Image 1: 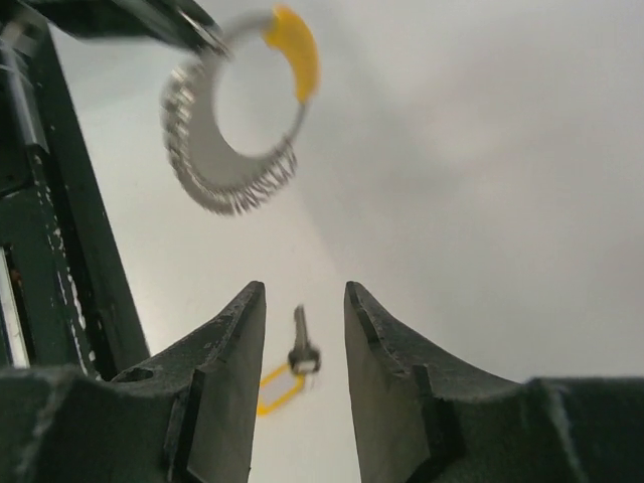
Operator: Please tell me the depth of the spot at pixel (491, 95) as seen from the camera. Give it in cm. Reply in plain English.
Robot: The camera's distance to the spot at pixel (491, 95) comes out to 41 centimetres.
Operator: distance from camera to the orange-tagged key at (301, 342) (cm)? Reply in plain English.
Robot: The camera's distance to the orange-tagged key at (301, 342) comes out to 34 centimetres.
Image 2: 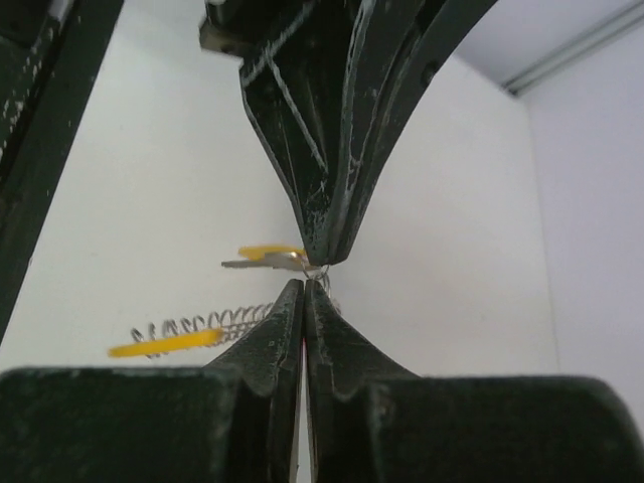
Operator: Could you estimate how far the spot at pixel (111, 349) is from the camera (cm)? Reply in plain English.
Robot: The depth of the spot at pixel (111, 349) is 32 centimetres.
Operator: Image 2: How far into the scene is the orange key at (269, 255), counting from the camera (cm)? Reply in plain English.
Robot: As far as I can tell, the orange key at (269, 255) is 41 centimetres from the camera.
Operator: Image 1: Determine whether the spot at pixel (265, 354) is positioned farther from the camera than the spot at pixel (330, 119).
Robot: no
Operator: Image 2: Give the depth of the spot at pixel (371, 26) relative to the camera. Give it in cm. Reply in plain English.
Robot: The spot at pixel (371, 26) appears at a camera distance of 13 centimetres.
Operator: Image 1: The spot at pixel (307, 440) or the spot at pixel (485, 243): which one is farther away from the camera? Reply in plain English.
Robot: Comparing how far the spot at pixel (307, 440) and the spot at pixel (485, 243) are from the camera, the farther is the spot at pixel (485, 243).
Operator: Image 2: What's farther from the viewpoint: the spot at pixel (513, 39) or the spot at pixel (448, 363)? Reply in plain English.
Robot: Ranking the spot at pixel (513, 39) and the spot at pixel (448, 363) by depth, the farther comes out as the spot at pixel (513, 39).
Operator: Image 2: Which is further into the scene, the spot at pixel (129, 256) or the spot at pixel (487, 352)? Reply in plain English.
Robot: Of the two, the spot at pixel (129, 256) and the spot at pixel (487, 352), the farther is the spot at pixel (487, 352).
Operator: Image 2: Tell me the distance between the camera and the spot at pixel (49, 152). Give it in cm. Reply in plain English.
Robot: As far as I can tell, the spot at pixel (49, 152) is 34 centimetres from the camera.
